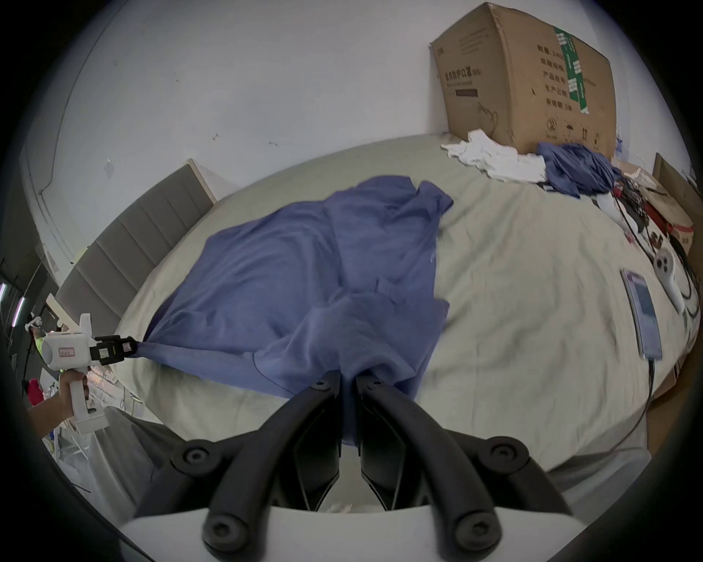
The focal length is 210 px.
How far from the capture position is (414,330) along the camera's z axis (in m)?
0.193

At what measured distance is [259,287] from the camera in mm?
308

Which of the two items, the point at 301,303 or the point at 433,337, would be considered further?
the point at 301,303

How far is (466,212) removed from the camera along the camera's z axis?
311mm

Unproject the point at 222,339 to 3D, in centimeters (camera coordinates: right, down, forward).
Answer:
(-18.3, 8.2, 25.1)

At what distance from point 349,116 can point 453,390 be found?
3.784 ft

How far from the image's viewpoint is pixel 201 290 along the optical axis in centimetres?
36.6

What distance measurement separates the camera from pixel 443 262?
25.3 cm

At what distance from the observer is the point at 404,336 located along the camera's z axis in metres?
0.189

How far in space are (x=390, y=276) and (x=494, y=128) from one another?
2.039 ft

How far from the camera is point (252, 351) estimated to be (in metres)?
0.222

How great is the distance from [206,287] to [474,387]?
475 millimetres

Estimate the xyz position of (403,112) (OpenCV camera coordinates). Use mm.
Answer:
(258, -842, 788)

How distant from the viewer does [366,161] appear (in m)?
0.657

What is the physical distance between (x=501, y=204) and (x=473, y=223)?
3.75 inches

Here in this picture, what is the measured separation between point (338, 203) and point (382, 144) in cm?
67.9

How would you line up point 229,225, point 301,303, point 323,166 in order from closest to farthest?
point 301,303
point 229,225
point 323,166

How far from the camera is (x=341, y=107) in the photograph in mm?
796

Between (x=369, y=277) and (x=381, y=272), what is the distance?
0.052 feet

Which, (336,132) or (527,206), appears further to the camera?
(336,132)

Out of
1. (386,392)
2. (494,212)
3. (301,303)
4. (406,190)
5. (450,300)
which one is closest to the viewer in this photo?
(386,392)

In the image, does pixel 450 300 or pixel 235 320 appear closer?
pixel 450 300

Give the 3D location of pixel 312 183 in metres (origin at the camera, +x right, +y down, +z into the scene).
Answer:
(-0.131, -0.328, 0.639)
